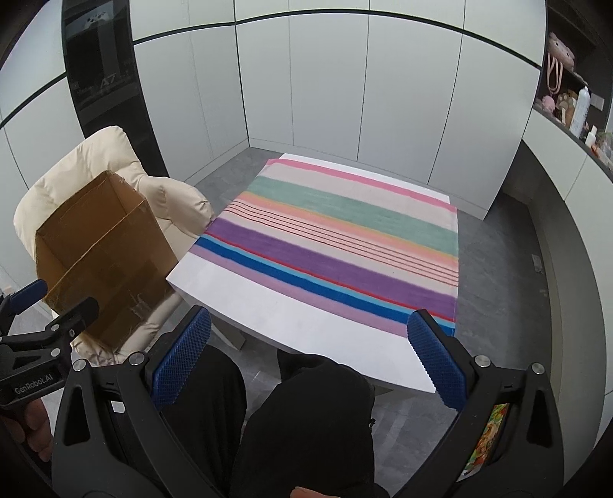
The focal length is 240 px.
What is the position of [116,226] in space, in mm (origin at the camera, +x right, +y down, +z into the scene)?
(-309, -25, 290)

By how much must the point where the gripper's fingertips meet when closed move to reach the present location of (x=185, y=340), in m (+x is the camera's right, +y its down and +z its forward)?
(-0.050, 0.003, -0.049)

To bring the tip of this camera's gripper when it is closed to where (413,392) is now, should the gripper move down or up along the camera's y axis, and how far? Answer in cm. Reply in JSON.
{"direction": "down", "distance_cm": 20.6}

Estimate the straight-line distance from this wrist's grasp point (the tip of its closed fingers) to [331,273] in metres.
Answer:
0.314

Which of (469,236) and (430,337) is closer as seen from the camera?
(430,337)

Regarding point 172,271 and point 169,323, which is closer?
point 172,271

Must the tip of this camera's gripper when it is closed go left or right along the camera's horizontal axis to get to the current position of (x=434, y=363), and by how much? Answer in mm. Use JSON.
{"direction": "right", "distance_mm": 49}

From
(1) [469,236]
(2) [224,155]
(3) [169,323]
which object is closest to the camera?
(3) [169,323]

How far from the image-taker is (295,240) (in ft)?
1.619

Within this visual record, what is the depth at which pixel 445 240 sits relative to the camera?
488mm

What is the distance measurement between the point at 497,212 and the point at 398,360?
5.147 feet

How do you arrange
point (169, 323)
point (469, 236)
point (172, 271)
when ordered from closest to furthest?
point (172, 271) < point (169, 323) < point (469, 236)

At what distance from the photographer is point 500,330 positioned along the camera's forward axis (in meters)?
0.739

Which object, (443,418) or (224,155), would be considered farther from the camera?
(224,155)

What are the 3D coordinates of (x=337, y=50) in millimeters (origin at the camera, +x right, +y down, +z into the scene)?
(166, -1031, 955)

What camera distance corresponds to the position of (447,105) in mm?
891

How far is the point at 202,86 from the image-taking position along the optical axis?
111.6cm

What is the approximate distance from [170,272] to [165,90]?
1.122 m

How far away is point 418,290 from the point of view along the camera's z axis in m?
0.406

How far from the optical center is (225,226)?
0.522 metres

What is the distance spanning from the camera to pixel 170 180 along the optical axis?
53.9cm

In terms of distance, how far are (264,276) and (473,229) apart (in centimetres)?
128.8

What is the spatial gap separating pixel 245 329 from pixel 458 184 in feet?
4.430

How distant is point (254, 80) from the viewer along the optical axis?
1.312 m

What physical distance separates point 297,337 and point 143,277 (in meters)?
0.315

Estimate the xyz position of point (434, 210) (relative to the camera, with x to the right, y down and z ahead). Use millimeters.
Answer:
(337, -83, 557)

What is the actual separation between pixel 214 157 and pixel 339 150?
860mm
